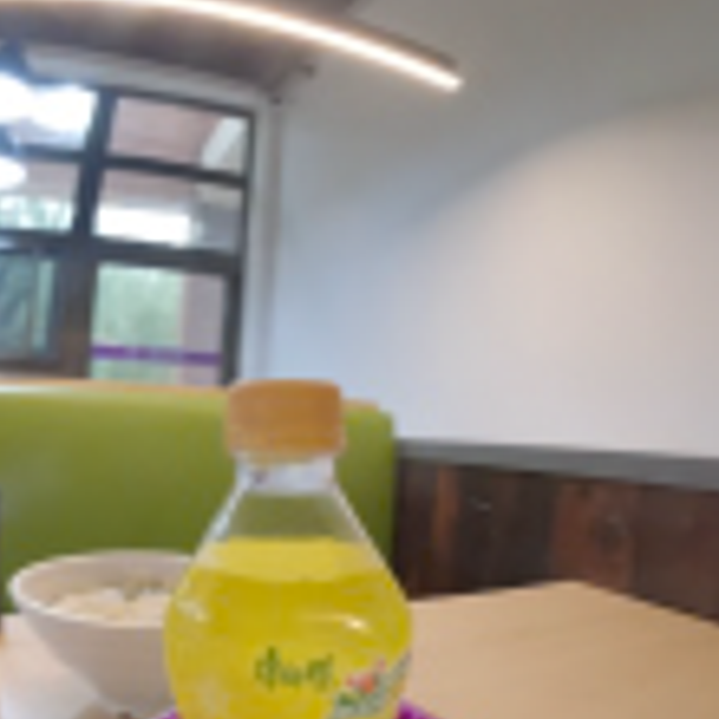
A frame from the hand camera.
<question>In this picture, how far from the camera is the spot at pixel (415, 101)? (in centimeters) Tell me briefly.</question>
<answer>I'd say 200.9cm.</answer>
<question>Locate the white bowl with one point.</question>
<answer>(101, 624)</answer>
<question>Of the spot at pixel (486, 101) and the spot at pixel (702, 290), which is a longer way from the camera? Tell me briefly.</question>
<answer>The spot at pixel (486, 101) is further.</answer>
